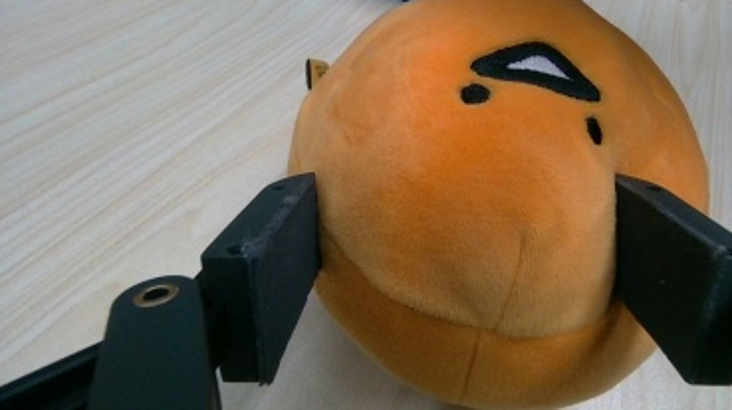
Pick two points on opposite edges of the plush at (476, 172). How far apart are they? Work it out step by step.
True span ≈ 9.4 cm
Edge pixels: (350, 47), (653, 349)
Apparent span = √((653 − 350)² + (349 − 47)²) = 428 px
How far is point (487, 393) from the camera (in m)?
0.081
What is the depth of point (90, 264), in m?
0.157
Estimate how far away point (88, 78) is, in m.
0.230
